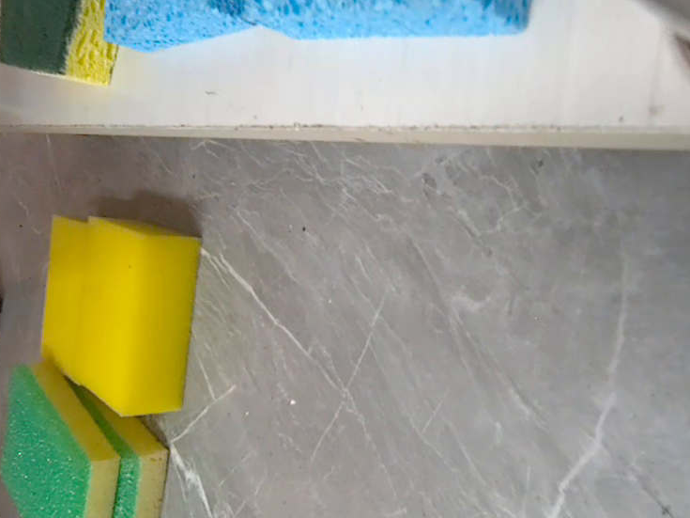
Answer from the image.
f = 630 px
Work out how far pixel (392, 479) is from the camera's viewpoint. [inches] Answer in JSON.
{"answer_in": 9.0}

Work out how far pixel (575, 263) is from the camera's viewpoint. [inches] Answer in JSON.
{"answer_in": 6.9}

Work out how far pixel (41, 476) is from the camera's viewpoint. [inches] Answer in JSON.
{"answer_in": 14.9}

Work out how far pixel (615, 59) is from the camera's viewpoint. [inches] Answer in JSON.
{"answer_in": 3.9}

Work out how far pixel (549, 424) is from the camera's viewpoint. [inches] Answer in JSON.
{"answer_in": 7.1}

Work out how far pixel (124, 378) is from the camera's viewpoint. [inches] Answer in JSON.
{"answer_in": 13.3}

